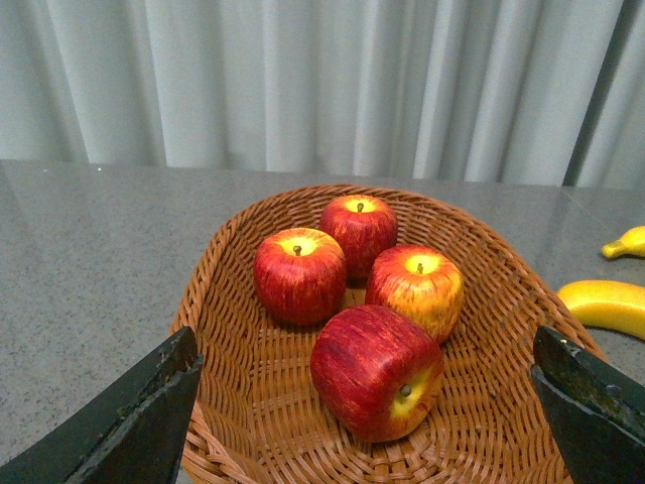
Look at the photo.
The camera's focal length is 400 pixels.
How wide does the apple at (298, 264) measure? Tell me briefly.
About 0.067m, judging by the image.
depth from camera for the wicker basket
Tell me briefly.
0.232m, roughly.
